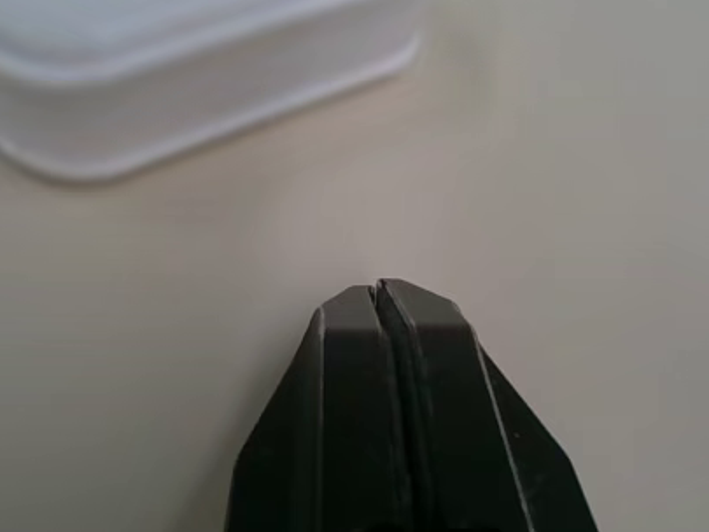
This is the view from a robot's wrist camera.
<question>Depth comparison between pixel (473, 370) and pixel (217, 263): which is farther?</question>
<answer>pixel (217, 263)</answer>
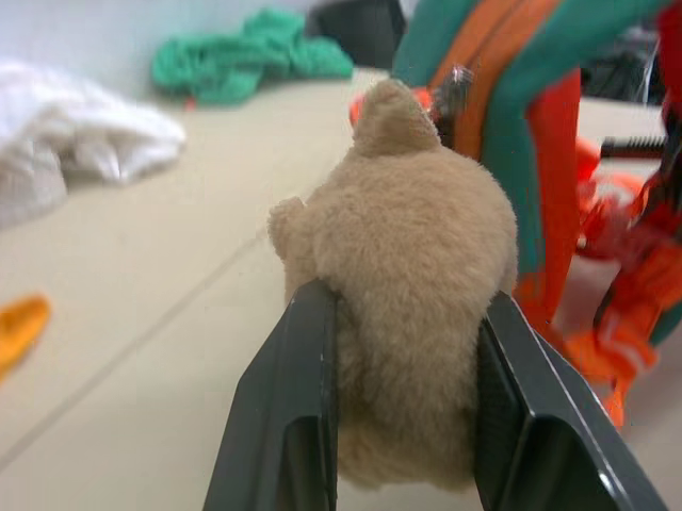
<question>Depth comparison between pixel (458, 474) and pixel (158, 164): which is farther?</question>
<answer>pixel (158, 164)</answer>
